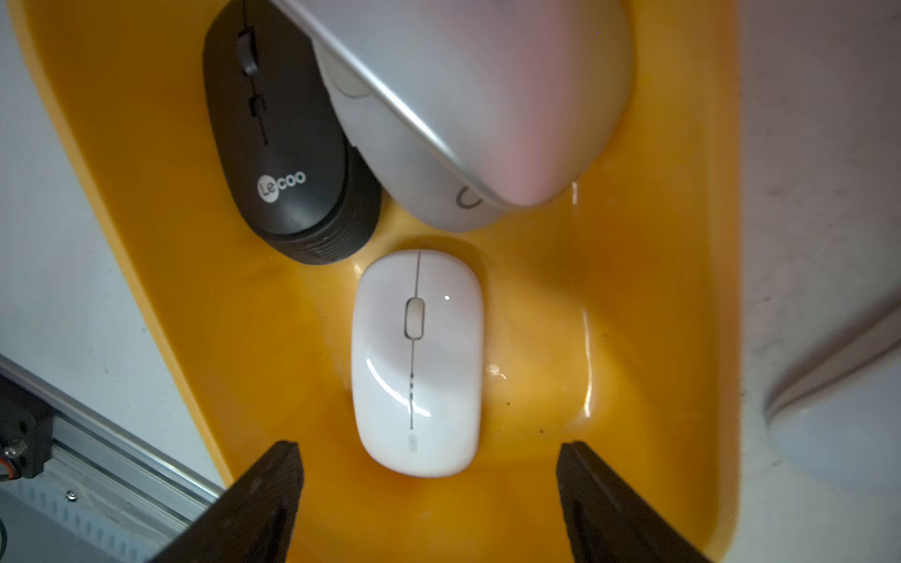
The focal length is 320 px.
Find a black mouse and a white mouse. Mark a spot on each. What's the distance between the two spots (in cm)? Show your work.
Black mouse: pixel (305, 188), depth ~ 12.3 cm
White mouse: pixel (417, 337), depth ~ 13.6 cm
Difference across the image ~ 7.1 cm
Depth difference = 13.6 - 12.3 = 1.3 cm
Straight-line distance = sqrt(difference across the image**2 + depth difference**2) = sqrt(7.1**2 + 1.3**2) = 7.2 cm
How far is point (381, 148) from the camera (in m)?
0.111
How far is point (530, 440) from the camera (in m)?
0.169
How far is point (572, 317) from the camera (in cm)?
14.8
